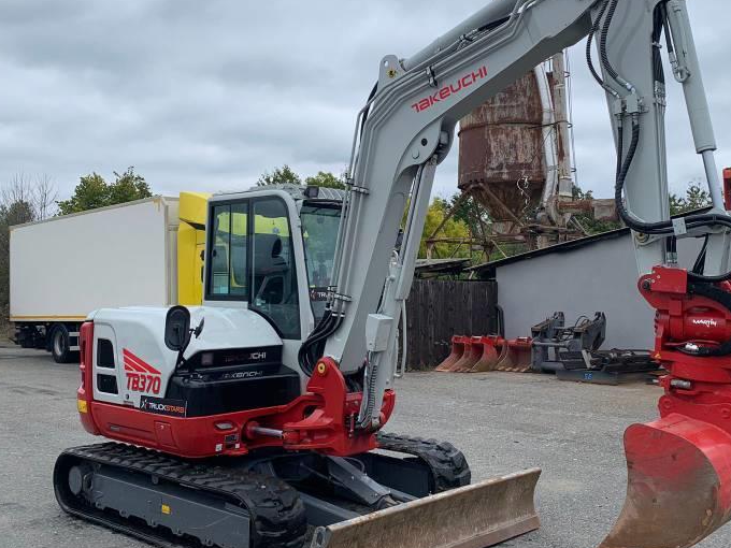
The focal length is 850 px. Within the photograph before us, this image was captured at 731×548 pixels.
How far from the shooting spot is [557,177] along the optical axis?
79.2ft

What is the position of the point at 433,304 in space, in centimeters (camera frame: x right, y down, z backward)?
(158, 70, -1968)

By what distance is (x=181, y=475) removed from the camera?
5863 millimetres

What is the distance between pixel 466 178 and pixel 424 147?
19179mm

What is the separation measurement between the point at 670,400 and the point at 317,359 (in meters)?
2.64

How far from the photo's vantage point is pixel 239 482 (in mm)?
5601

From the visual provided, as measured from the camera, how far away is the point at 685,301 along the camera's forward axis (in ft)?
14.1

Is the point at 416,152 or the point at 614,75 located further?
the point at 416,152

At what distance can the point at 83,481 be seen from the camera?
684 centimetres

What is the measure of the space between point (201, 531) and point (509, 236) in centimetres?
2036

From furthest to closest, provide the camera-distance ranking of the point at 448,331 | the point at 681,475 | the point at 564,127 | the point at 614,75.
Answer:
1. the point at 564,127
2. the point at 448,331
3. the point at 614,75
4. the point at 681,475

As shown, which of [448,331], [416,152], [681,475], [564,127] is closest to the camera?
[681,475]

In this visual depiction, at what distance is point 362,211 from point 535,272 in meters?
14.9

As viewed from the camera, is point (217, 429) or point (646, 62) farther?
point (217, 429)

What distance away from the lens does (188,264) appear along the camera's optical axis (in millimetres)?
15319

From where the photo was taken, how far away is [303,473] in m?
6.53

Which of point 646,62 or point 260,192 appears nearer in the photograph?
point 646,62

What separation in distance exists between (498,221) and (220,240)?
63.3 ft

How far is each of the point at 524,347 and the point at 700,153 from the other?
47.5ft

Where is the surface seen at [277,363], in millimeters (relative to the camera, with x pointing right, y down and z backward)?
(-643, 660, -6352)

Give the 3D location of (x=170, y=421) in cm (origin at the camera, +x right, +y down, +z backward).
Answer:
(-133, 101, -594)

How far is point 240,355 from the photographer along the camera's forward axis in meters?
6.14

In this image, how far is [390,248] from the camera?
5.95 meters
